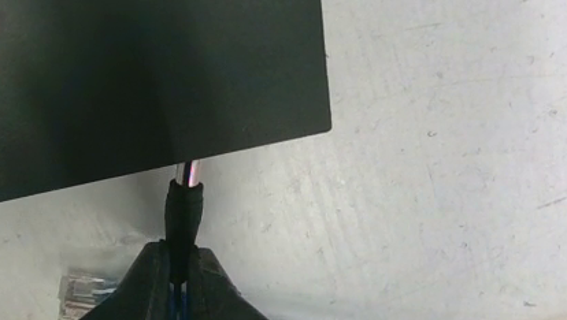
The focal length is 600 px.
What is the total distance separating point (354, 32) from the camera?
0.14 m

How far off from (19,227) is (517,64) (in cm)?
13.2

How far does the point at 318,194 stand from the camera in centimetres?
16.1

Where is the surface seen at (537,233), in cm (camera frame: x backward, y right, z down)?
(-18.5, 7.2, 2.2)

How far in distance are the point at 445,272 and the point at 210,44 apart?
0.11m

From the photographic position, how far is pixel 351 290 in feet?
0.58

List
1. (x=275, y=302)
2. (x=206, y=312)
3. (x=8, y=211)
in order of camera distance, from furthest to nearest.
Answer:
(x=275, y=302)
(x=8, y=211)
(x=206, y=312)

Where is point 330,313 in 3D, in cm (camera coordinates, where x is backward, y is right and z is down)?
(-17.8, 1.3, 4.6)

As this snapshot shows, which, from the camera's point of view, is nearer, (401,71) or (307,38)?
(307,38)

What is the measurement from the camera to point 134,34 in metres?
0.11

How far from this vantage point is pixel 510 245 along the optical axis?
0.604 ft

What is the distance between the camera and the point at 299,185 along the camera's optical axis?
158mm

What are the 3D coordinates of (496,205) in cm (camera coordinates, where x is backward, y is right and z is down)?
(-17.7, 5.8, 1.3)

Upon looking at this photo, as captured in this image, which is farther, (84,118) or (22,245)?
(22,245)

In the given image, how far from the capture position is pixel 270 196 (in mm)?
157

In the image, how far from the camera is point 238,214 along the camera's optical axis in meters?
0.16

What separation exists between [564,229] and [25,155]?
15.4 cm

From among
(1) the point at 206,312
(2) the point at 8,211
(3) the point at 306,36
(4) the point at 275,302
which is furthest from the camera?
(4) the point at 275,302

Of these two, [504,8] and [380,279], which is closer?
[504,8]

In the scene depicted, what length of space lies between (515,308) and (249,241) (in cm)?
9.1

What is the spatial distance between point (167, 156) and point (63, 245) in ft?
0.17

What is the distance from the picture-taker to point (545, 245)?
7.38 inches

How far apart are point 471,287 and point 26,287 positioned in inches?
5.10
